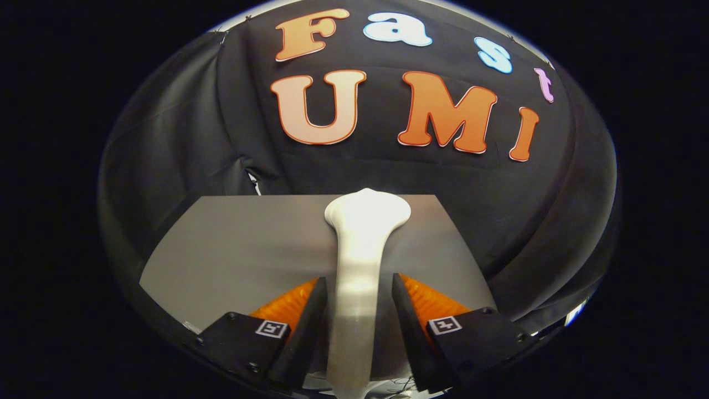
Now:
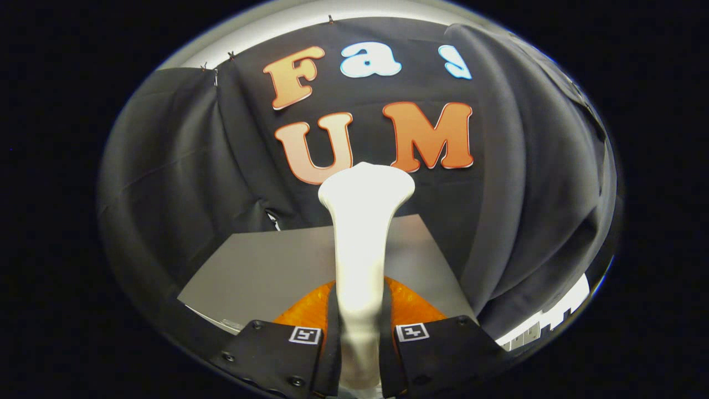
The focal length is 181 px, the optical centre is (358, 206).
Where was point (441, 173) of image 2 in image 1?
[451, 153]
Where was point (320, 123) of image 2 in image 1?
[327, 78]
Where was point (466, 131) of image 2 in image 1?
[486, 117]
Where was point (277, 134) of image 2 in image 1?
[273, 86]
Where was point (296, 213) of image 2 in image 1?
[281, 174]
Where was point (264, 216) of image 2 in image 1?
[244, 176]
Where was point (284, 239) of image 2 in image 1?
[264, 204]
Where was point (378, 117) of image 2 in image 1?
[395, 82]
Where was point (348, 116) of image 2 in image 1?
[361, 75]
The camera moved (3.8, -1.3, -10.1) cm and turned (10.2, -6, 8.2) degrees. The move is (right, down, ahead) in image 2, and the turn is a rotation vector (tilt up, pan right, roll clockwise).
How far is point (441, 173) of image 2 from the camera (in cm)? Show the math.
In image 1: (451, 153)
Lens distortion: too large to triangulate
Depth ≈ 70.1 cm
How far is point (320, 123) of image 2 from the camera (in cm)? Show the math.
In image 1: (327, 78)
Lens distortion: too large to triangulate
Depth ≈ 68.3 cm
